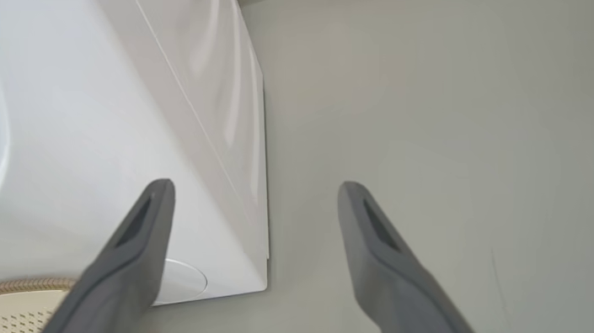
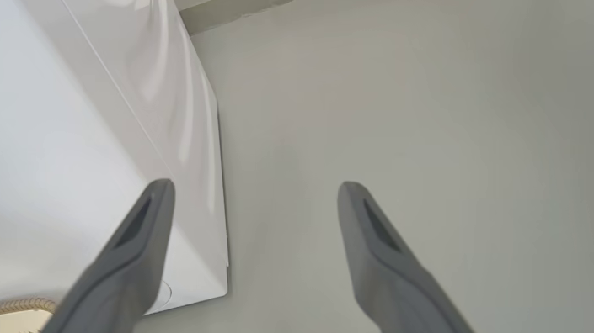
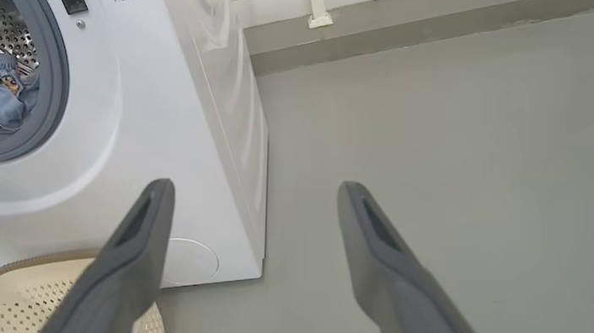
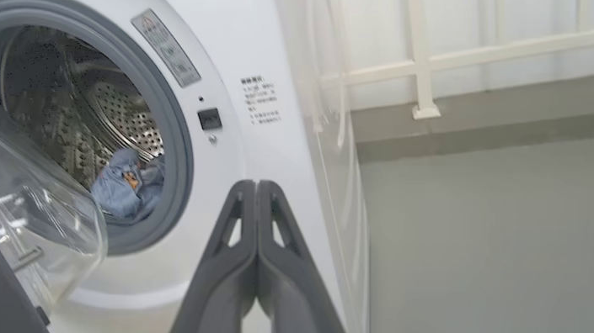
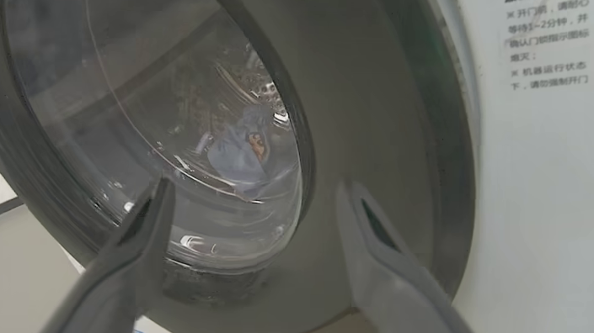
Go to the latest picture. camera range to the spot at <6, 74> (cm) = 34
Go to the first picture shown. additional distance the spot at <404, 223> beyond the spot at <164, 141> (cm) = 20
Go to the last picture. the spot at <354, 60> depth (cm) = 16
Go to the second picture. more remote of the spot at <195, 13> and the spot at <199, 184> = spot at <195, 13>
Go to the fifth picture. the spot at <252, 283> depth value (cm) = 32
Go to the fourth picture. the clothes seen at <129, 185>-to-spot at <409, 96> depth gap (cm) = 64
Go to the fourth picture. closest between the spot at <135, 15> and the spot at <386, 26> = spot at <135, 15>
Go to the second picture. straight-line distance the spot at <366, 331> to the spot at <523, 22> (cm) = 56
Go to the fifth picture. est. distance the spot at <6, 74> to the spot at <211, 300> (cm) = 27
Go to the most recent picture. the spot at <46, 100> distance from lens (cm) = 36
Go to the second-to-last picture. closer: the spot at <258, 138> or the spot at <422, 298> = spot at <258, 138>
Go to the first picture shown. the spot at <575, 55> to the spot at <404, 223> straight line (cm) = 34
